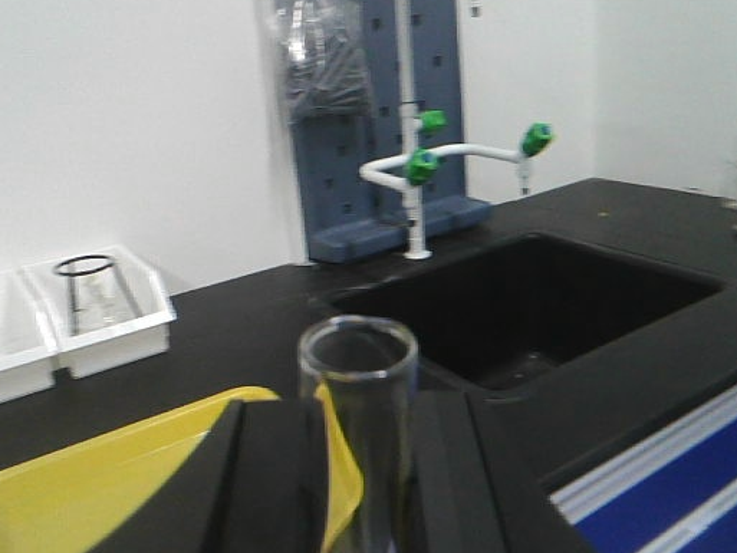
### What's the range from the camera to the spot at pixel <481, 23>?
Maybe 148.8cm.

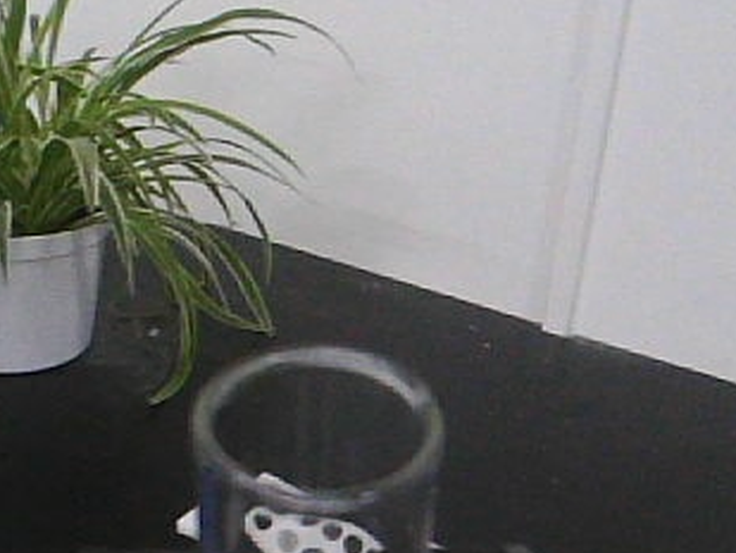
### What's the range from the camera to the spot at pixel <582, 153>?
Maybe 113.2cm.

